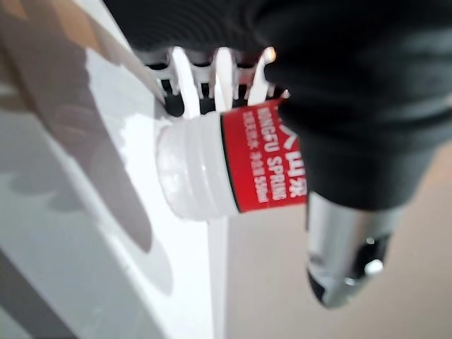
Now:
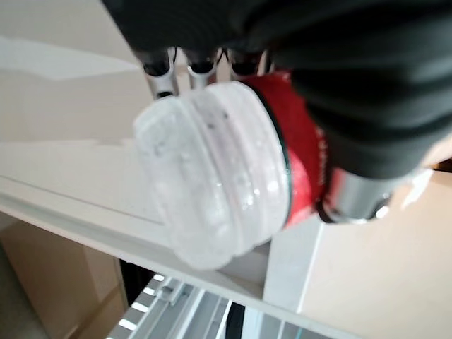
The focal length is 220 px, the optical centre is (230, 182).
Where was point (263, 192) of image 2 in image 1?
moved
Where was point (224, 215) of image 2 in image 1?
moved
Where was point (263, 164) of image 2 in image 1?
moved
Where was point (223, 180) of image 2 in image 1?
moved
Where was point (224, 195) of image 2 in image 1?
moved
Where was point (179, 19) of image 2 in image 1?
on the gripper
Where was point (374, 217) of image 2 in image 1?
on the gripper
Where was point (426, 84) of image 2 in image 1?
on the gripper
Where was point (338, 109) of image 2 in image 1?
on the gripper
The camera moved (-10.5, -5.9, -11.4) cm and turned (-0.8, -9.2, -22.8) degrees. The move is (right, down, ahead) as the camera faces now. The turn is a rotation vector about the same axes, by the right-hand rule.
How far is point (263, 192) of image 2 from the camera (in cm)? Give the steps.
Match in image 1: it moved, so can't triangulate
Depth by eye ≈ 7.4 cm
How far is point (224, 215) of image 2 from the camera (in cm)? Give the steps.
Match in image 1: it moved, so can't triangulate
Depth by eye ≈ 7.2 cm
